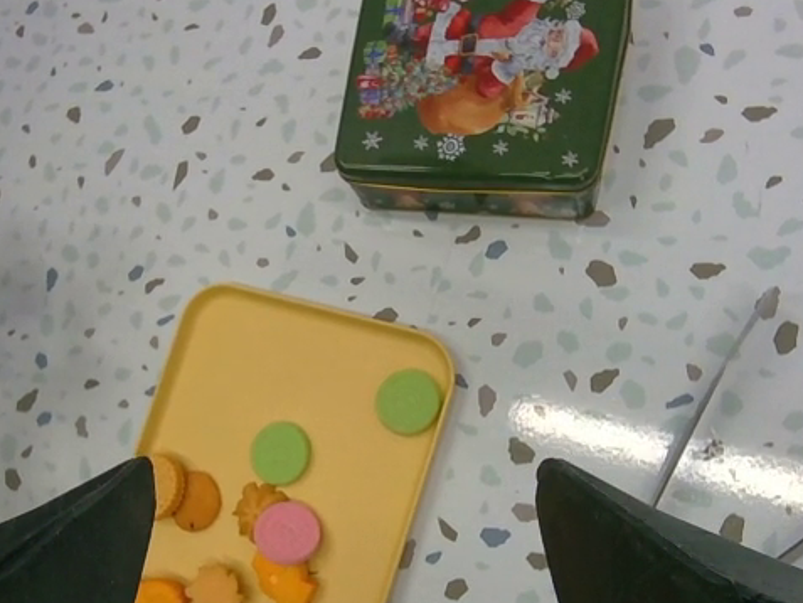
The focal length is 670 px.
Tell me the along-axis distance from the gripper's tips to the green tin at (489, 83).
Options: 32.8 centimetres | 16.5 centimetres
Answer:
32.8 centimetres
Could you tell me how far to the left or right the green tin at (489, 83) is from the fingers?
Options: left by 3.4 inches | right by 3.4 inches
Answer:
right by 3.4 inches
